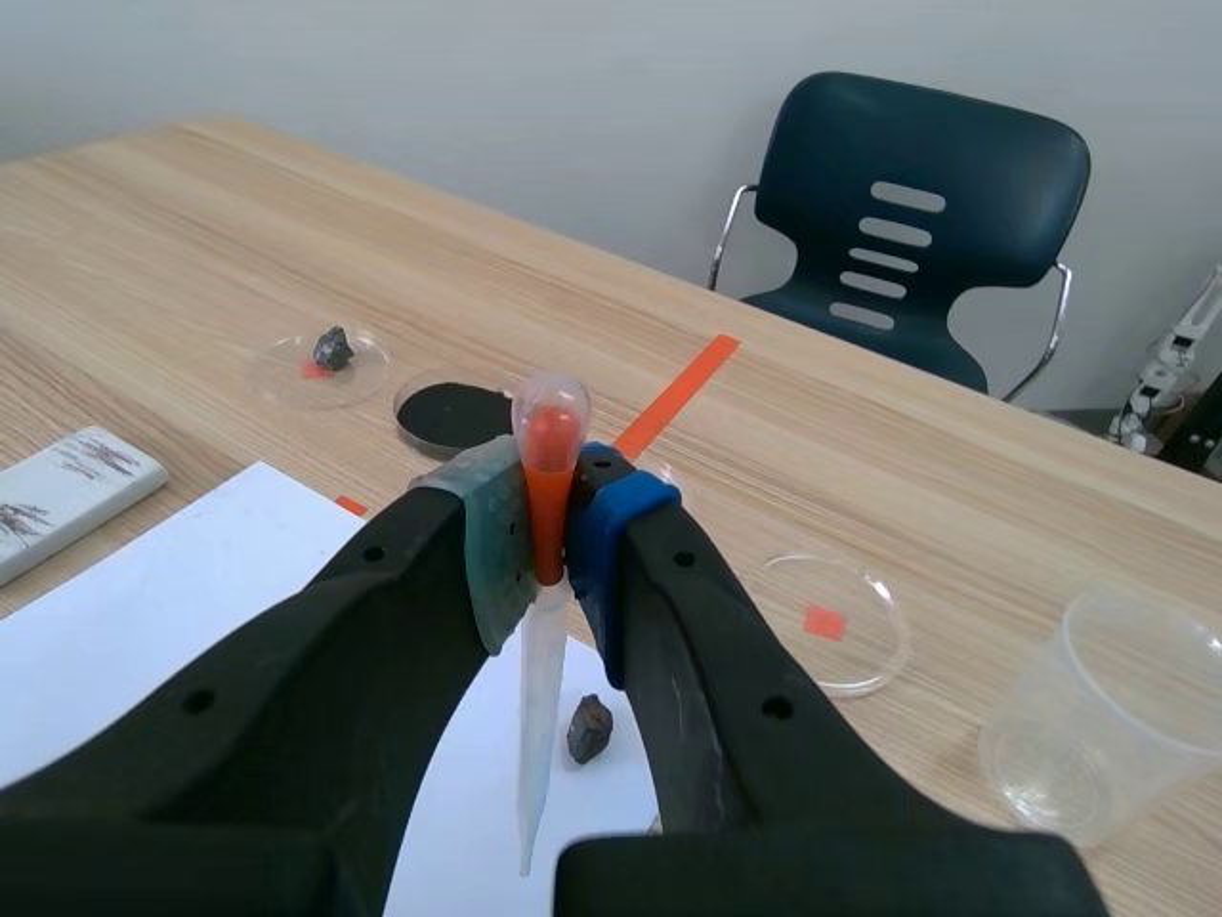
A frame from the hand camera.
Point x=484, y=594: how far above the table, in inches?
~9.5 in.
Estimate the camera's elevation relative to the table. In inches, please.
~12.7 in.
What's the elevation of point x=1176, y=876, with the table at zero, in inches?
~0.0 in.
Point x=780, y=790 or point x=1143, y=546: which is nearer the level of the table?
Point x=1143, y=546.
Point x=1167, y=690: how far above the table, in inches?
~3.0 in.
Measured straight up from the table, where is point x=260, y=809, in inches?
~10.1 in.
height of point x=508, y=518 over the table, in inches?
~9.7 in.
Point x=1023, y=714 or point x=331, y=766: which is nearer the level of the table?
Point x=1023, y=714.
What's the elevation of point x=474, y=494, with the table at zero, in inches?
~10.0 in.
